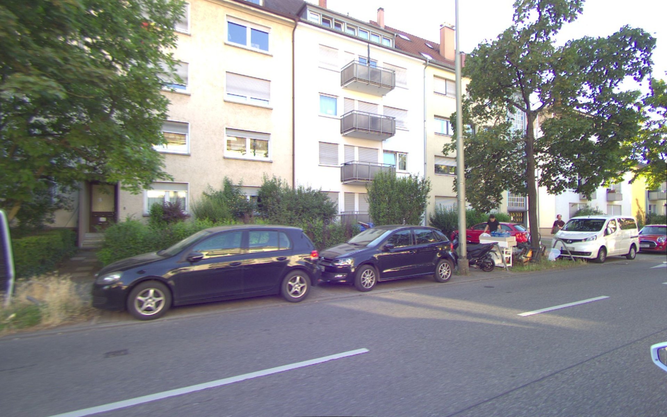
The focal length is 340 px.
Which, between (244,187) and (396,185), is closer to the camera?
(396,185)

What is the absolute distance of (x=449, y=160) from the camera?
25.1m

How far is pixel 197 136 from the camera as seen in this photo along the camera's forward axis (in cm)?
1635

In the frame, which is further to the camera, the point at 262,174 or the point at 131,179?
the point at 262,174

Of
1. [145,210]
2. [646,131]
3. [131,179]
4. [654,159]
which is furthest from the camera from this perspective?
[646,131]

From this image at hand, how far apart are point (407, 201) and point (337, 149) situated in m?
7.69

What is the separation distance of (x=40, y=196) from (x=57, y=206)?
128 centimetres

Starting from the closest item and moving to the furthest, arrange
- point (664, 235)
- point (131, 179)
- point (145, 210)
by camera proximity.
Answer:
point (131, 179), point (145, 210), point (664, 235)

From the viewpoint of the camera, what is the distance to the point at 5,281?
18.8 ft

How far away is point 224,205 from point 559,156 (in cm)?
1570

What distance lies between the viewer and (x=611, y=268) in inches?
428

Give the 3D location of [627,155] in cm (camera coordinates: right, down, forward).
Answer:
(1828, -333, 2146)

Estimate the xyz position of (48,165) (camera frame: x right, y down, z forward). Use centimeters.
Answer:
(-774, -118, 922)

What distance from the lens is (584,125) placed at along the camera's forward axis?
10094 millimetres

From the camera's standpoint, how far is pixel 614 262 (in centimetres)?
1253

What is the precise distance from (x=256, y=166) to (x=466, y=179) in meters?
10.3

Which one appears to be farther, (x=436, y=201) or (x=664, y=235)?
(x=436, y=201)

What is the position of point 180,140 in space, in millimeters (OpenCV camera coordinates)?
(-7442, -3230, 16327)

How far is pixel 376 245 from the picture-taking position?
8.14m

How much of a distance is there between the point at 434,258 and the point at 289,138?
12.2m

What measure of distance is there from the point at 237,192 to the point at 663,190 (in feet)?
193

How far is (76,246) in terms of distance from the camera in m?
13.3

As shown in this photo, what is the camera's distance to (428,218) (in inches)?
934
